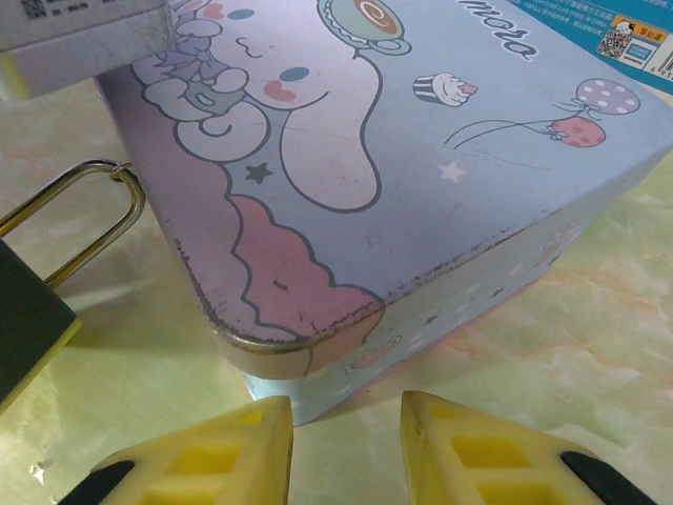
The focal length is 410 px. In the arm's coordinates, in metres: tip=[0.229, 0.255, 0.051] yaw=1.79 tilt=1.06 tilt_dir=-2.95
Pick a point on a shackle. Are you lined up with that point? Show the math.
Shackle: pixel (100, 204)
Spot straight below the gripper: (340, 449)
Gap right in the image ≈ -0.101 m
Gap up in the image ≈ 0.094 m
Image right, in the arm's axes = (cos(yaw), sin(yaw)) = (cos(1.79), sin(1.79)) = (-0.217, 0.976)
Image up, in the arm's axes = (-sin(yaw), cos(yaw)) = (-0.976, -0.217)
Move = gap right × image right + gap up × image up = -0.101 × (-0.217, 0.976) + 0.094 × (-0.976, -0.217) = (-0.070, -0.119) m
Target = tip + move = (0.229, 0.255) + (-0.070, -0.119) = (0.159, 0.136) m
Length of the move = √((-0.070)² + (-0.119)²) = 0.138 m
Lined up (within 0.02 m)? 0.138 ≥ 0.02, so no
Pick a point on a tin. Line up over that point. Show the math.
Tin: pixel (347, 157)
Spot straight below the gripper: (340, 449)
Gap right in the image ≈ -0.001 m
Gap up in the image ≈ 0.046 m
Image right, in the arm's axes = (cos(yaw), sin(yaw)) = (cos(1.79), sin(1.79)) = (-0.217, 0.976)
Image up, in the arm's axes = (-sin(yaw), cos(yaw)) = (-0.976, -0.217)
Move = gap right × image right + gap up × image up = -0.001 × (-0.217, 0.976) + 0.046 × (-0.976, -0.217) = (-0.045, -0.011) m
Target = tip + move = (0.229, 0.255) + (-0.045, -0.011) = (0.184, 0.244) m
Length of the move = √((-0.045)² + (-0.011)²) = 0.046 m
Lined up already (within 0.02 m)? 0.046 ≥ 0.02, so no
